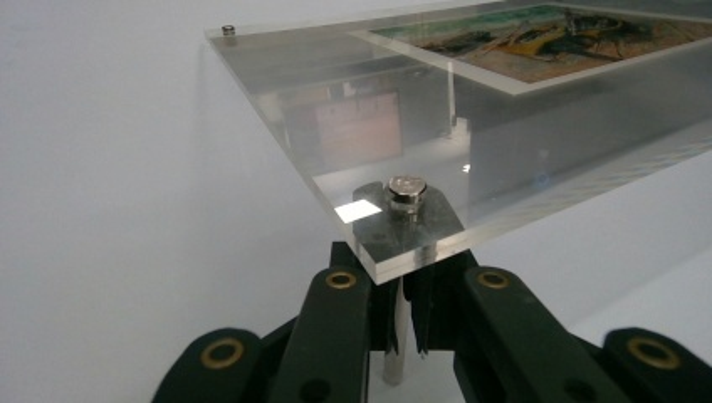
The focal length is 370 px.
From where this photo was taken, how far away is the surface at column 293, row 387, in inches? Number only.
2

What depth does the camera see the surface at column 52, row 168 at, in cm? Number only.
16

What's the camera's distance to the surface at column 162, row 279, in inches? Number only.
5

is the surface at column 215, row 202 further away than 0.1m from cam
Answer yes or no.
yes

